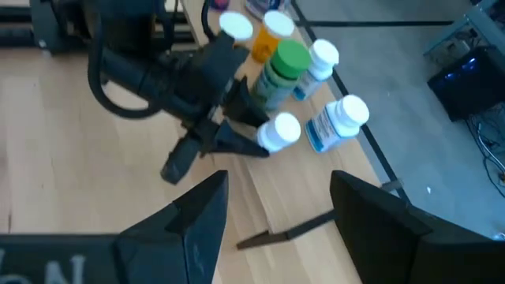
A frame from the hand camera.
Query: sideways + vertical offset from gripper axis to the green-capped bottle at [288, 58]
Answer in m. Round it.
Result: Right 0.03 m / up 0.04 m
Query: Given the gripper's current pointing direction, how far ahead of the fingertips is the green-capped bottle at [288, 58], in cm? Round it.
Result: 21 cm
